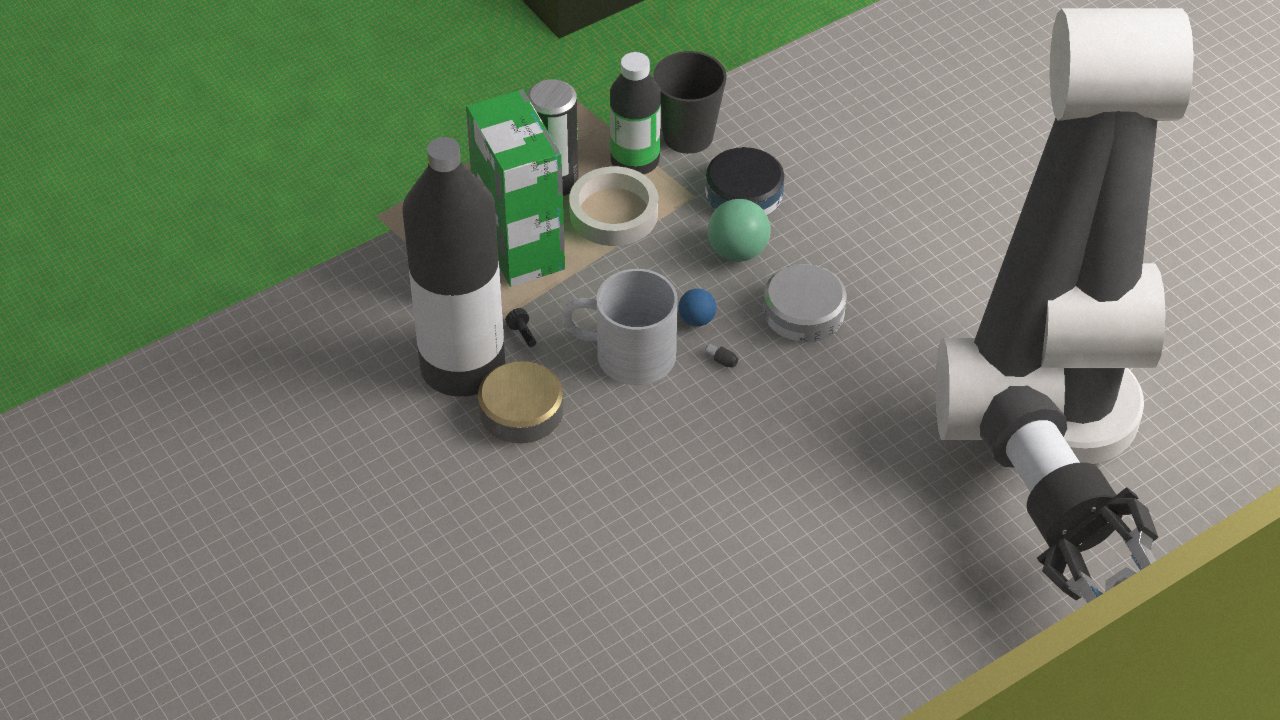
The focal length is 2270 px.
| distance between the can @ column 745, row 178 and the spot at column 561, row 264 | 22 centimeters |
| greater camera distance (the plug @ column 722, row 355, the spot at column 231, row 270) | the spot at column 231, row 270 |
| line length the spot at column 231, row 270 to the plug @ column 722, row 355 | 131 centimeters |
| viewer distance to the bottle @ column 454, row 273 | 217 centimeters |
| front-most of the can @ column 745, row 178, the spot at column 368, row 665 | the spot at column 368, row 665 |
